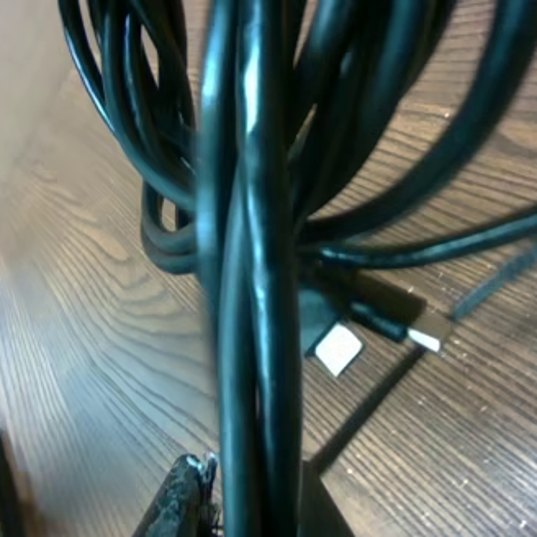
What's the sideways correction so the jaws line up with the plug seen at (388, 315), in centimetres? Reply in plain English. For the plug seen at (388, 315): 5.5 centimeters right.
Would the plug seen at (388, 315) remain out ahead of the end effector after it moves 8.7 centimeters forward? Yes or no? yes
